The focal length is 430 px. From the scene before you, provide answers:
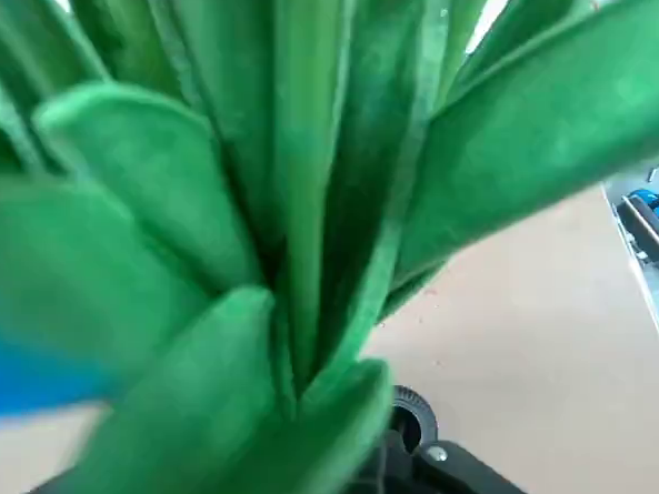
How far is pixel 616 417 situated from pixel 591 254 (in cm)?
25.5

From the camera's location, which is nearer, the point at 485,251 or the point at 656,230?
the point at 485,251

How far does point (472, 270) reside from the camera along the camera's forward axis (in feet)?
2.307

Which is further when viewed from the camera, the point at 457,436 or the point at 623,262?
the point at 623,262

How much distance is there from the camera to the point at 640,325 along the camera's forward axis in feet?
2.198

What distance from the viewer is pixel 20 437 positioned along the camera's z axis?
2.014 feet

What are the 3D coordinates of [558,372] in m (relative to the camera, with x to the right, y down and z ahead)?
(0.349, 0.192, 0.648)

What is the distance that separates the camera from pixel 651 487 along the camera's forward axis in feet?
1.952

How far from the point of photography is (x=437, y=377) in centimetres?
64.6

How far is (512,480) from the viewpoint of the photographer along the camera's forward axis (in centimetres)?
59.9

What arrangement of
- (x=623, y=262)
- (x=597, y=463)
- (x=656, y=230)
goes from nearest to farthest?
(x=597, y=463), (x=623, y=262), (x=656, y=230)

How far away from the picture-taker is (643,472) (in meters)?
0.602

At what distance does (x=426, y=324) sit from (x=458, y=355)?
2.63 inches

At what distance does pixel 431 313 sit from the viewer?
679mm

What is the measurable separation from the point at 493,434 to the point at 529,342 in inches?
5.94

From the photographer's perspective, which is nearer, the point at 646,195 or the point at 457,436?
the point at 457,436

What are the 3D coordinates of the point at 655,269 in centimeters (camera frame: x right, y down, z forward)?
(111.0, 7.6, 145.7)

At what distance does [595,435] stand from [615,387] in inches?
3.13

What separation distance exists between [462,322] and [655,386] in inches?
11.70

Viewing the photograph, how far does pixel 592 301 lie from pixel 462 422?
289 mm

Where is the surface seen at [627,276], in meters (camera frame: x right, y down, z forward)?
(0.486, 0.049, 0.697)

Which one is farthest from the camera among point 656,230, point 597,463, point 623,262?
point 656,230

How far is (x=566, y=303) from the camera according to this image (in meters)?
0.683
